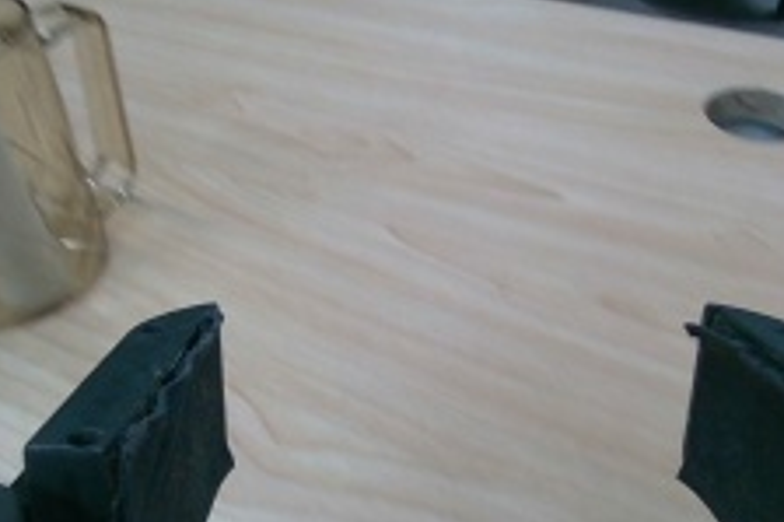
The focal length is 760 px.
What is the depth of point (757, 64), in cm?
39.9
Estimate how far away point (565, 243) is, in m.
0.304
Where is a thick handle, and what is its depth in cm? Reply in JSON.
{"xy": [64, 22], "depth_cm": 28.0}
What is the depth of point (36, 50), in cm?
24.7
